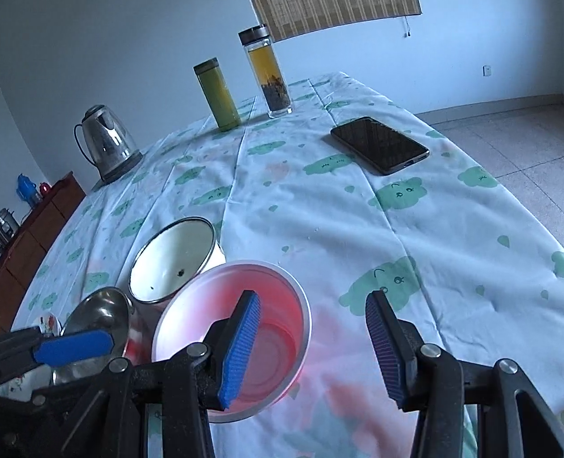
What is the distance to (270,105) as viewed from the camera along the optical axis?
584mm

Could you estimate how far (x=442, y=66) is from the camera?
1609 millimetres

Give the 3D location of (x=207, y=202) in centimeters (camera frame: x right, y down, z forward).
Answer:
(-10.9, -3.8, 39.1)

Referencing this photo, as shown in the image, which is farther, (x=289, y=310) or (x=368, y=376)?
(x=289, y=310)

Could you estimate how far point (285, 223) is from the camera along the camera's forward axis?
29.9 centimetres

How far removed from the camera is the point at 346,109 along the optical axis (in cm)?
48.8

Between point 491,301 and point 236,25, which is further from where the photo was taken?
point 236,25

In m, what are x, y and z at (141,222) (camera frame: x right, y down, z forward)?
(-0.249, -0.010, 0.439)

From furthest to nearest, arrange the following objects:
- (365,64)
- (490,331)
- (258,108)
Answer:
1. (365,64)
2. (258,108)
3. (490,331)

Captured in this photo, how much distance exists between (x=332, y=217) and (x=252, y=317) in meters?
0.190

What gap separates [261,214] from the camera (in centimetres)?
32.7

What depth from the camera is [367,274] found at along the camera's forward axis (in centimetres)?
21.5

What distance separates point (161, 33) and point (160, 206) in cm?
181.2

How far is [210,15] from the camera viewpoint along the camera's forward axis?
4.659ft

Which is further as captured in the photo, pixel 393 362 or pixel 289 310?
pixel 289 310

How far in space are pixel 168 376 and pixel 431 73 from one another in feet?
7.714

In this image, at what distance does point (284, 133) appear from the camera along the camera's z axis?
0.496m

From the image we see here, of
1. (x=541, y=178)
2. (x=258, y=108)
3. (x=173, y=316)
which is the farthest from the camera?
(x=541, y=178)

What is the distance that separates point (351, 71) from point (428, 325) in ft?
6.612

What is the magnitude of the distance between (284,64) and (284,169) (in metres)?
1.705

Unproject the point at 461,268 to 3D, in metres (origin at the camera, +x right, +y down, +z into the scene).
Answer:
(0.141, 0.032, 0.183)

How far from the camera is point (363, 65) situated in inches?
66.31

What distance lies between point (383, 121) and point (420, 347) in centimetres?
41.0
